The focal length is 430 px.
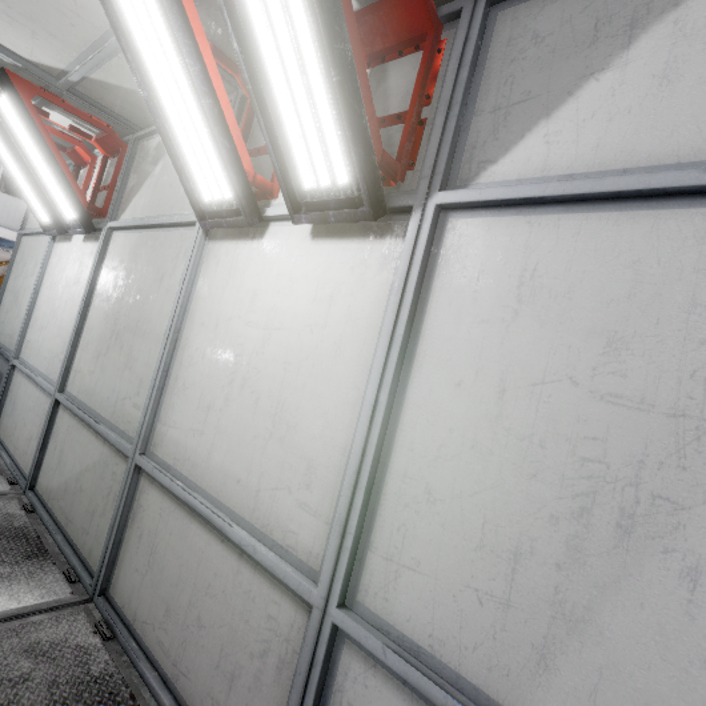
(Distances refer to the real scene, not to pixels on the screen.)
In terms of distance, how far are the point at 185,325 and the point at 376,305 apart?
1.74 metres

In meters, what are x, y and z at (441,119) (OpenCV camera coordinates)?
(0.42, -1.11, 1.98)

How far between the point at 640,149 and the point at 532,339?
2.47ft

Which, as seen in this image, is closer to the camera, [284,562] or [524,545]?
[524,545]

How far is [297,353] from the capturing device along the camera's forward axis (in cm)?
237

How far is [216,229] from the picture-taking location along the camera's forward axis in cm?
316

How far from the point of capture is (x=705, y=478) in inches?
49.0

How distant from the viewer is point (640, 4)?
1.58m

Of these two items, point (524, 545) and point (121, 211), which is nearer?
point (524, 545)

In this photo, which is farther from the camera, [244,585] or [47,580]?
[47,580]

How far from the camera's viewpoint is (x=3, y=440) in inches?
212

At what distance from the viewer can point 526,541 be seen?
4.91 feet

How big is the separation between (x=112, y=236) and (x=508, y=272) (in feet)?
14.2

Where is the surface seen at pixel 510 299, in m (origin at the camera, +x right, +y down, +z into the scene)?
(0.62, -0.22, 1.68)

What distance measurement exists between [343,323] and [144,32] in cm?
201

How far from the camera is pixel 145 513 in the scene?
3.00 metres

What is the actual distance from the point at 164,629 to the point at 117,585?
26.3 inches

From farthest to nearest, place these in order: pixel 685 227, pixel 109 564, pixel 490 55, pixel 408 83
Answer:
pixel 109 564
pixel 408 83
pixel 490 55
pixel 685 227

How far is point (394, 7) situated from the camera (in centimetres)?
211

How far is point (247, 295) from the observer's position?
9.07ft

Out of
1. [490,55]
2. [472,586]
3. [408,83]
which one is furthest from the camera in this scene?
[408,83]

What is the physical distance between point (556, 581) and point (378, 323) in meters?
1.21

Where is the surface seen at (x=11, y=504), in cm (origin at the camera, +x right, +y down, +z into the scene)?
(-331, 145, 413)
